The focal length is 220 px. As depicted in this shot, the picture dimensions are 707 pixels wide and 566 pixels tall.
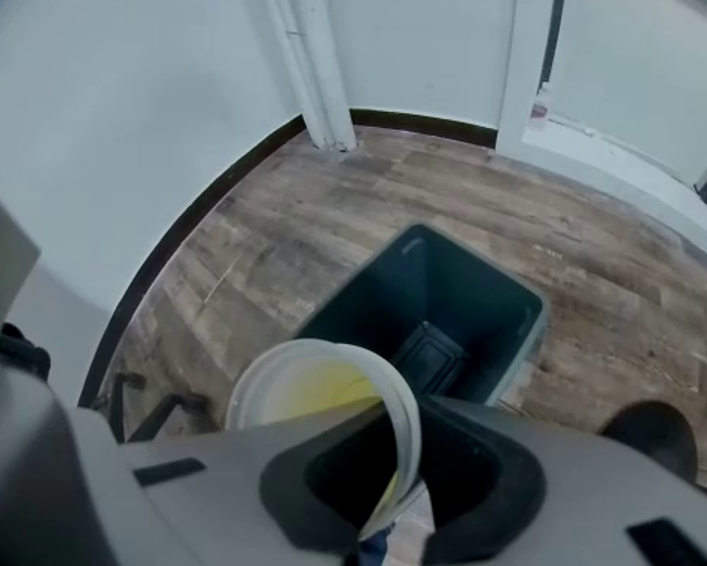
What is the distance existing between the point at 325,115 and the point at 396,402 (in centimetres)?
107.2

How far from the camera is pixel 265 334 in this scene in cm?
56.9

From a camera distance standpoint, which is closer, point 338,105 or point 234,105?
point 338,105

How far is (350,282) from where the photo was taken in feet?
0.747

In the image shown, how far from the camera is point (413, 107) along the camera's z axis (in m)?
0.757

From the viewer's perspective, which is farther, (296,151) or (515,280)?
(296,151)

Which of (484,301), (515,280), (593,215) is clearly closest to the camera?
(515,280)

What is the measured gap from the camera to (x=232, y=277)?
2.322ft

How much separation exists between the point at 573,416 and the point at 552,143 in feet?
2.798

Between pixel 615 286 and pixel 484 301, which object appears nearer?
pixel 484 301

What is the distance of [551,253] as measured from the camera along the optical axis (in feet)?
1.398

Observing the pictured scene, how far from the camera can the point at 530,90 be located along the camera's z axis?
415mm

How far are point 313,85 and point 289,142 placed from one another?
0.425m

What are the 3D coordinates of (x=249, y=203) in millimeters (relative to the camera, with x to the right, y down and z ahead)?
(-436, -321, 898)

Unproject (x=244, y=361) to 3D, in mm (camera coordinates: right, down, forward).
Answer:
(-279, 193, 550)

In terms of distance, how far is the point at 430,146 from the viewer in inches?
30.23

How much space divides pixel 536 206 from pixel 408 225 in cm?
56.5

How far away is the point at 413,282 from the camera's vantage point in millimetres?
310

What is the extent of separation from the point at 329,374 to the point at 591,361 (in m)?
0.534

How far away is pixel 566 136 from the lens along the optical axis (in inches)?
20.36

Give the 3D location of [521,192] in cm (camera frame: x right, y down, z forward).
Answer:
(50.8, -28.9, 54.4)

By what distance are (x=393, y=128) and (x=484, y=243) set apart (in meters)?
0.731

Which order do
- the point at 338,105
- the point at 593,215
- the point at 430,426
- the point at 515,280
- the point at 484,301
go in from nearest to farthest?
the point at 430,426 → the point at 515,280 → the point at 484,301 → the point at 593,215 → the point at 338,105
